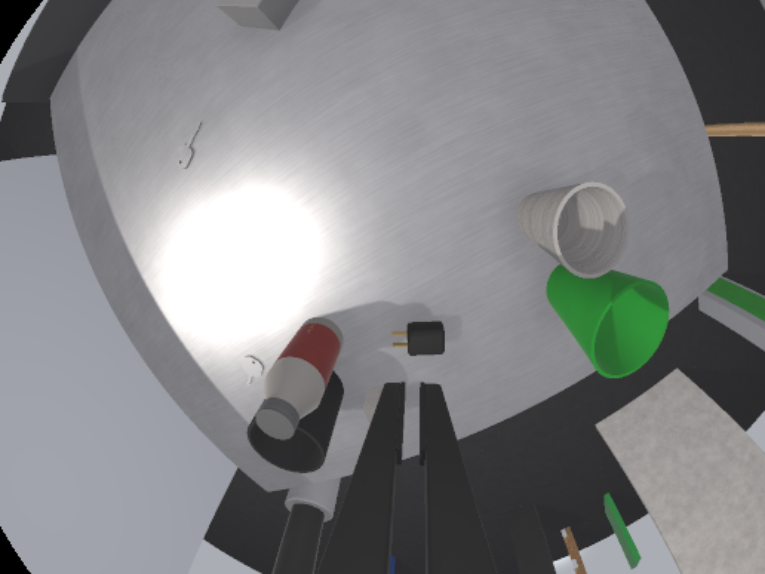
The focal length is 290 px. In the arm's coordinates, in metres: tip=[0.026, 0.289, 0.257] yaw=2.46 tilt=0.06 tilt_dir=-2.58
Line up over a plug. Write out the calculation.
Plug: pixel (423, 338)
Spot straight below the gripper: (411, 269)
Error right in the picture ≈ 0.012 m
Error up in the picture ≈ -0.059 m
Picture right, in the arm's axes = (cos(yaw), sin(yaw)) = (cos(2.46), sin(2.46)) = (-0.777, 0.630)
Picture up, in the arm's axes = (-sin(yaw), cos(yaw)) = (-0.630, -0.777)
Move = error right * picture right + error up * picture up = 0.012 * (-0.777, 0.630) + (-0.059) * (-0.630, -0.777) = (0.028, 0.053) m
Target = tip + move = (0.026, 0.289) + (0.028, 0.053) = (0.054, 0.342) m
Distance to move = sqrt(0.028^2 + 0.053^2) = 0.060 m
Already lined up (within 0.02 m)? 0.060 >= 0.02, so no
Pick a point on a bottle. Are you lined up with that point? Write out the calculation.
Bottle: pixel (300, 377)
Spot straight below the gripper: (411, 269)
Error right in the picture ≈ -0.082 m
Error up in the picture ≈ -0.058 m
Picture right, in the arm's axes = (cos(yaw), sin(yaw)) = (cos(2.46), sin(2.46)) = (-0.777, 0.630)
Picture up, in the arm's axes = (-sin(yaw), cos(yaw)) = (-0.630, -0.777)
Move = error right * picture right + error up * picture up = -0.082 * (-0.777, 0.630) + (-0.058) * (-0.630, -0.777) = (0.100, -0.007) m
Target = tip + move = (0.026, 0.289) + (0.100, -0.007) = (0.126, 0.282) m
Distance to move = sqrt(0.100^2 + (-0.007)^2) = 0.100 m
Lined up (within 0.02 m)? 0.100 >= 0.02, so no
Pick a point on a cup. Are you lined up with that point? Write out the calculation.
Cup: pixel (580, 226)
Spot straight below the gripper: (411, 269)
Error right in the picture ≈ 0.145 m
Error up in the picture ≈ 0.055 m
Picture right, in the arm's axes = (cos(yaw), sin(yaw)) = (cos(2.46), sin(2.46)) = (-0.777, 0.630)
Picture up, in the arm's axes = (-sin(yaw), cos(yaw)) = (-0.630, -0.777)
Move = error right * picture right + error up * picture up = 0.145 * (-0.777, 0.630) + 0.055 * (-0.630, -0.777) = (-0.147, 0.049) m
Target = tip + move = (0.026, 0.289) + (-0.147, 0.049) = (-0.121, 0.338) m
Distance to move = sqrt((-0.147)^2 + 0.049^2) = 0.155 m
Lined up (within 0.02 m)? 0.155 >= 0.02, so no
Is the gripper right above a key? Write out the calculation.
Key: pixel (252, 367)
Spot straight below the gripper: (411, 269)
Error right in the picture ≈ -0.190 m
Error up in the picture ≈ -0.120 m
Picture right, in the arm's axes = (cos(yaw), sin(yaw)) = (cos(2.46), sin(2.46)) = (-0.777, 0.630)
Picture up, in the arm's axes = (-sin(yaw), cos(yaw)) = (-0.630, -0.777)
Move = error right * picture right + error up * picture up = -0.190 * (-0.777, 0.630) + (-0.120) * (-0.630, -0.777) = (0.223, -0.026) m
Target = tip + move = (0.026, 0.289) + (0.223, -0.026) = (0.249, 0.263) m
Distance to move = sqrt(0.223^2 + (-0.026)^2) = 0.225 m
Lined up (within 0.02 m)? 0.225 >= 0.02, so no
